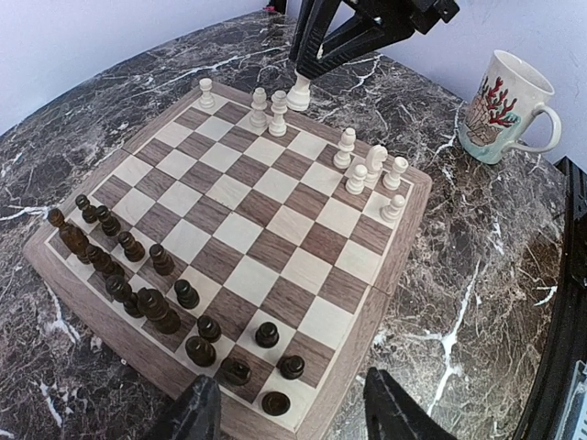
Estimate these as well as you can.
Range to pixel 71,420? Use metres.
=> about 0.167 m
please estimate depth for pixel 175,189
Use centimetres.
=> about 26.2 cm
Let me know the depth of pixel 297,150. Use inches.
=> about 11.8 in
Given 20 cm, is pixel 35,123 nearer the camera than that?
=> no
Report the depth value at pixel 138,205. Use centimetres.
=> about 25.0 cm
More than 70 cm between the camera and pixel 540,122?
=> no
